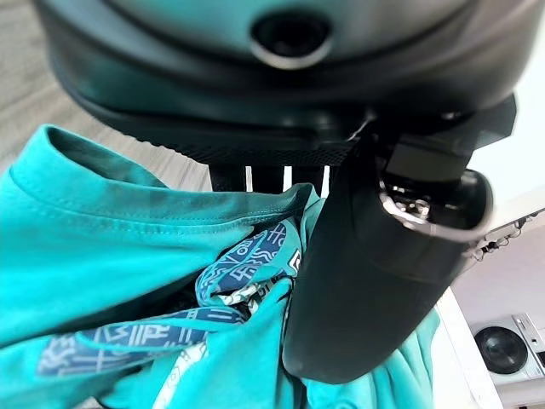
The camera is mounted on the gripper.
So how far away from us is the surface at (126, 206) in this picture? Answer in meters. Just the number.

0.086

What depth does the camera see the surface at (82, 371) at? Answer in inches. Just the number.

3.2

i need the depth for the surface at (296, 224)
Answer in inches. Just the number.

4.4

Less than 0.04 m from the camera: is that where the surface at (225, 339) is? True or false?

false

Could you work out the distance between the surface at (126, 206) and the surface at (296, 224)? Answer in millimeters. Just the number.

63

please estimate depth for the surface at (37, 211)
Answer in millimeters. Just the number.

76

